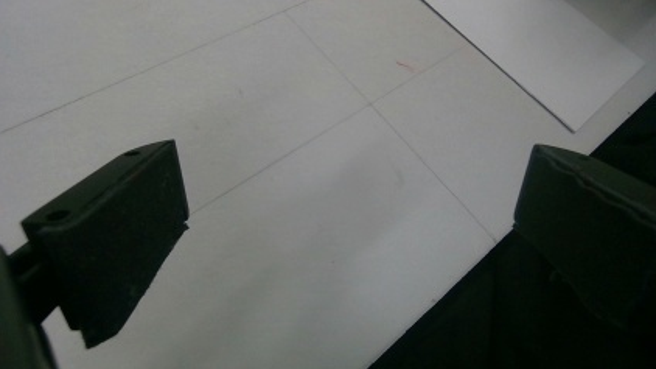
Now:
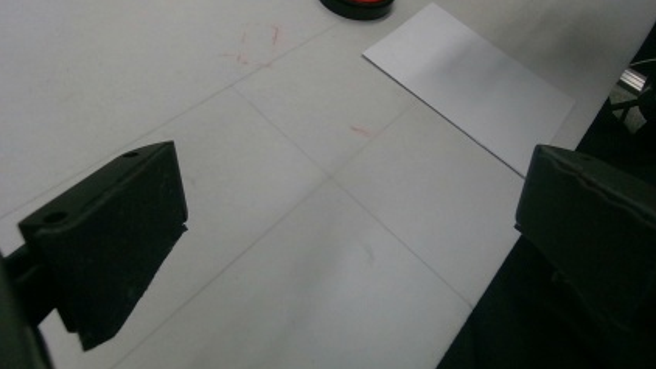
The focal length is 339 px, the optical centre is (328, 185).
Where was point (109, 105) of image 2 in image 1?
[172, 16]
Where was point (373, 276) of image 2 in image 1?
[401, 198]
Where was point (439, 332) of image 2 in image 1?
[459, 258]
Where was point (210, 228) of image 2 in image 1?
[252, 133]
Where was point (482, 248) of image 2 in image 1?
[515, 190]
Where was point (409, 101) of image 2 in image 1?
[459, 44]
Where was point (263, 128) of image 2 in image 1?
[311, 52]
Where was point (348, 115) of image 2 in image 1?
[396, 50]
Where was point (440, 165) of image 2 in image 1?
[483, 108]
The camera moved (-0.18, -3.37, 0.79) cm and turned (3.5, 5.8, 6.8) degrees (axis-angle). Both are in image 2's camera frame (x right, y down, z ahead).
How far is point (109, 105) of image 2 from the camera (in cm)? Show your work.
Match in image 1: (172, 16)
Lens distortion: small
With the camera's turn undone = (172, 16) rotated by (-3.5, -5.8, -6.8) degrees = (115, 54)
Disparity in y = 54 - 105 = -51 px
Pixels from centre = 54 - 185 = -131 px
Depth = (focal length · move down - pixels from centre · move ahead) / disparity = (339 · (-3.37) - (-131) · 0.79) / (-51) = (-1142.43 - (-103.49)) / (-51) = -1038.94 / (-51) = 20.4 cm
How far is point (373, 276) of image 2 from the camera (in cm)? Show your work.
Match in image 1: (401, 198)
Lens distortion: small
With the camera's turn undone = (401, 198) rotated by (-3.5, -5.8, -6.8) degrees = (368, 212)
Disparity in y = 212 - 276 = -64 px
Pixels from centre = 212 - 185 = 27 px
Depth = (focal length · move down - pixels from centre · move ahead) / disparity = (339 · (-3.37) - 27 · 0.79) / (-64) = (-1142.43 - 21.33) / (-64) = -1163.76 / (-64) = 18.2 cm
